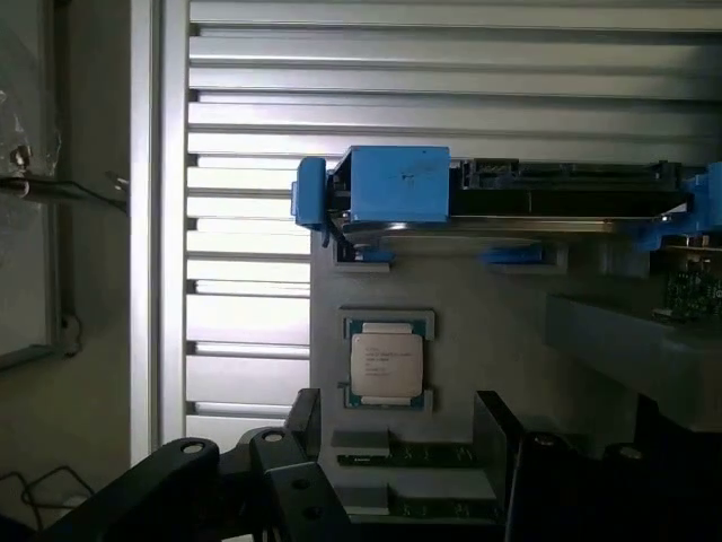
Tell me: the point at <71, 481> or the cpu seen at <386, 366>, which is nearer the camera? the cpu seen at <386, 366>
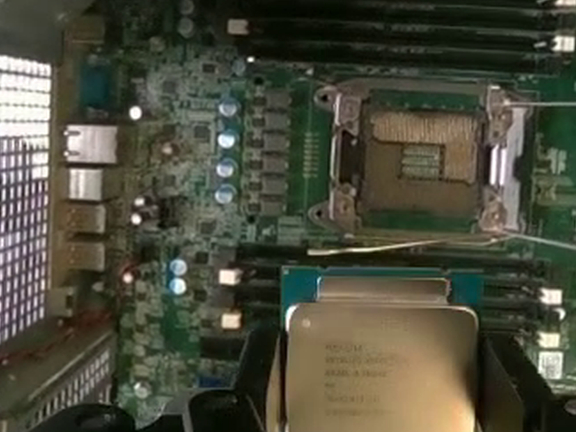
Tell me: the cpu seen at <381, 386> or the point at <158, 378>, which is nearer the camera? the cpu seen at <381, 386>
